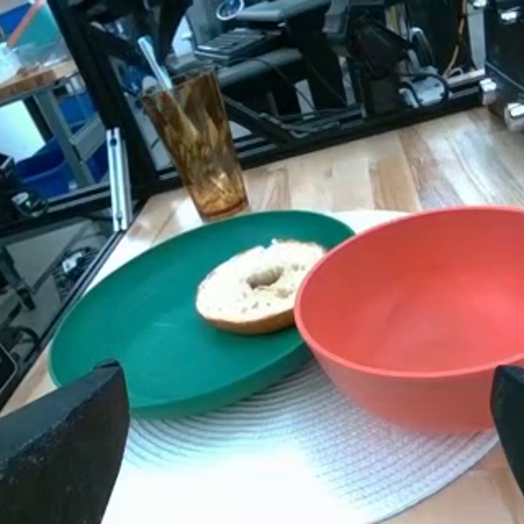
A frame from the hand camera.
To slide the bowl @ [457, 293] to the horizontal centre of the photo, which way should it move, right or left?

left

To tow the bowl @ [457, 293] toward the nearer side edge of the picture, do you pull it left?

no

